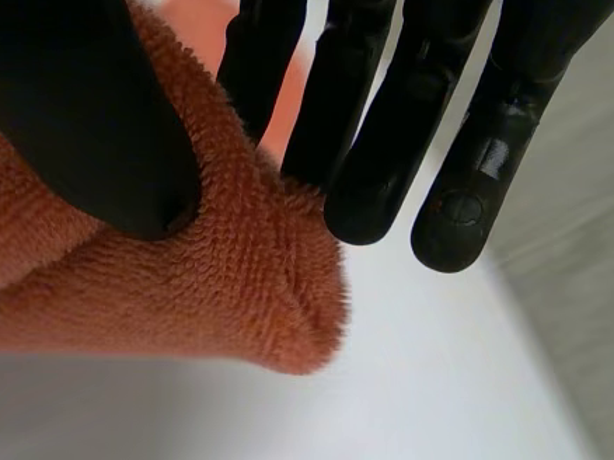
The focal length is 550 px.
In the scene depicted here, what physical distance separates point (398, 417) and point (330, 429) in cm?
7.0

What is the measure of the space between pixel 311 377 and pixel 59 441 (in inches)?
5.71

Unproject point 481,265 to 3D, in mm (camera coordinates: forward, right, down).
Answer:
(622, 193, 40)

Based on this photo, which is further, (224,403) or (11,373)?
(224,403)

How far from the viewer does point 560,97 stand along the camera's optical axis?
64.3 centimetres

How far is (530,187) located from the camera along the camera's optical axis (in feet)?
2.130

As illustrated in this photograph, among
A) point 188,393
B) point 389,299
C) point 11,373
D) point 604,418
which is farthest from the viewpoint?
point 604,418

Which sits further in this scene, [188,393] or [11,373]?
[188,393]

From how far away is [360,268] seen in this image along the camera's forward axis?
40.6cm

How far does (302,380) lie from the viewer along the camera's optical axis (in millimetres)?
292

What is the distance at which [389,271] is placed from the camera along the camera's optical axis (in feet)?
1.436

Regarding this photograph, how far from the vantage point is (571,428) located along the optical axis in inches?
21.86

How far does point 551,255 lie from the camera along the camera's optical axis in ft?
2.043

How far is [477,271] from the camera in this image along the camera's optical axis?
601 millimetres

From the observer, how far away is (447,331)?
0.457 metres

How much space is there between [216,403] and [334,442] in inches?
2.99

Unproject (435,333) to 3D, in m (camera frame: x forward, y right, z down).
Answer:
(0.441, 0.102, 0.082)

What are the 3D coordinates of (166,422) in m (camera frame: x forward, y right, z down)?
(0.219, -0.057, 0.078)

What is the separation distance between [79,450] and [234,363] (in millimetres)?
90

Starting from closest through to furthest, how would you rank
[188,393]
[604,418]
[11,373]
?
[11,373] < [188,393] < [604,418]

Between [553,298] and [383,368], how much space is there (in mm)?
340

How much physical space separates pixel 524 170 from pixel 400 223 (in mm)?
236
